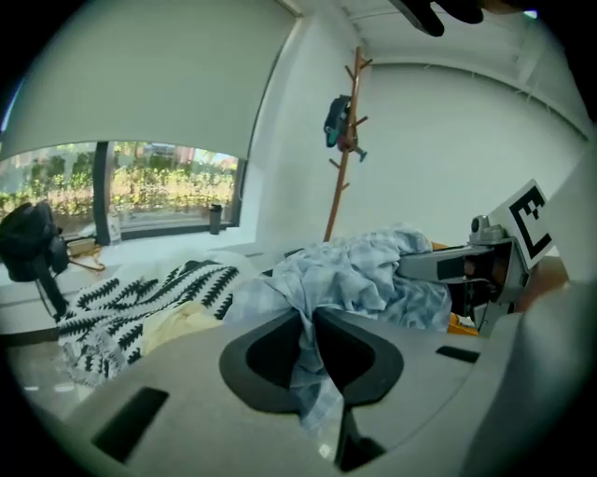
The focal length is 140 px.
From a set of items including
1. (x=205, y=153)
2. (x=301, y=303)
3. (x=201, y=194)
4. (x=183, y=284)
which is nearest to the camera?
(x=301, y=303)

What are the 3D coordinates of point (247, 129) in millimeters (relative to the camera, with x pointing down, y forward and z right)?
(-743, 785, -379)

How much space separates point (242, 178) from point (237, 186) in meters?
0.075

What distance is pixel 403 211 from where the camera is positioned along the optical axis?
1207mm

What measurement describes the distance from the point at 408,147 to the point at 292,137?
45.98 inches

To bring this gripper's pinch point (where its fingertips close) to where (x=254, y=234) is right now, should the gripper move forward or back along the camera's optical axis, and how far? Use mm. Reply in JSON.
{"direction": "forward", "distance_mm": 821}

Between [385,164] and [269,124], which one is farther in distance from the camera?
[385,164]

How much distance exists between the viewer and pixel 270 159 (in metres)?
0.804

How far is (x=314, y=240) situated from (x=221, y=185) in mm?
1056

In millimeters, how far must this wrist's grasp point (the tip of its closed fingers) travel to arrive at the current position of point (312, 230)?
1363

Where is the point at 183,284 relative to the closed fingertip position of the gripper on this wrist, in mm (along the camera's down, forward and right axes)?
(107, 283, -426)

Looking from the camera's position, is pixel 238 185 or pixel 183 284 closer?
pixel 183 284

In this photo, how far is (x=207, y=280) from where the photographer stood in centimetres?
43.2

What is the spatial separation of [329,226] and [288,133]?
69.2cm

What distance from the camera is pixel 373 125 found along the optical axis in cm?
123.0

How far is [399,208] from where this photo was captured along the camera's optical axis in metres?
1.225

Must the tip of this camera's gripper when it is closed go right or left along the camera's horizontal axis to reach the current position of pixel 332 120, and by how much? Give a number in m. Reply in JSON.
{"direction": "right", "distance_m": 0.134}

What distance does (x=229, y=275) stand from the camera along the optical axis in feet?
1.621

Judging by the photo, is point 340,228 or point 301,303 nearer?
point 301,303

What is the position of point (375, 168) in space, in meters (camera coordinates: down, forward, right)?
(-0.748, 1.307, 0.760)

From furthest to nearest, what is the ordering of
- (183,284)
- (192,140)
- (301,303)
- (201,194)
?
(201,194) → (192,140) → (183,284) → (301,303)

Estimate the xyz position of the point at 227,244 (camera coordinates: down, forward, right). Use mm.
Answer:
(36, 809, -470)

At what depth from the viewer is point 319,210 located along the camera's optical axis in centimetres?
142.6

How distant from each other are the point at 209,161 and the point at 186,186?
23.2 centimetres

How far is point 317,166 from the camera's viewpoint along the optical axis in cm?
116.9

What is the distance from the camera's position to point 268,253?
1074 millimetres

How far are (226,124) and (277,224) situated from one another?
2.497ft
